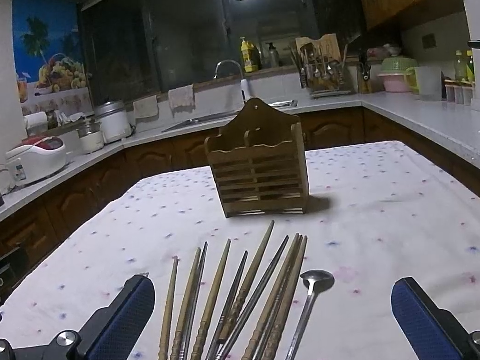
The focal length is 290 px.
> Work out how far the wooden utensil holder is from the camera's viewpoint. Reply in plain English.
About 42.9 centimetres.
> Work out how far the spoon is from the camera's viewpoint. Reply in plain English.
About 29.3 centimetres.
> What would you say the width of the wooden utensil holder is? Reply in plain English.
My estimate is 15.2 centimetres.
> How far do you reckon the wooden utensil holder @ (256, 156) is from the spoon @ (317, 282)? Reply in plain English.
Around 21.6 centimetres, point to point.
